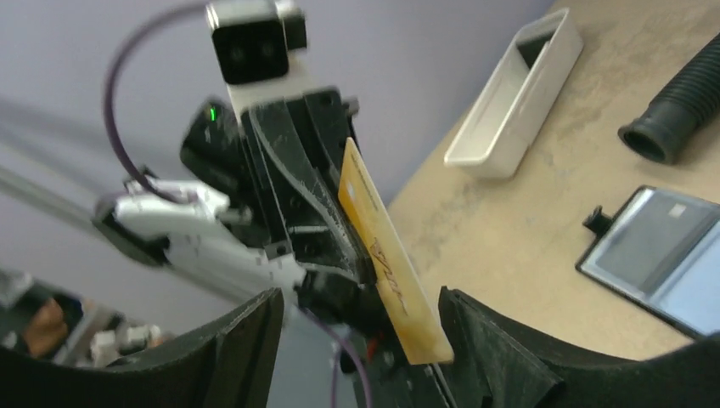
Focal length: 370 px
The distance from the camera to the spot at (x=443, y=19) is 693 millimeters.
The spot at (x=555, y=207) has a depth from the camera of 430 millimeters.
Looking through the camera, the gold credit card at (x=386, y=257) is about 146 millimeters away.
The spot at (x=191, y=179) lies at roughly 720 millimeters from the camera.
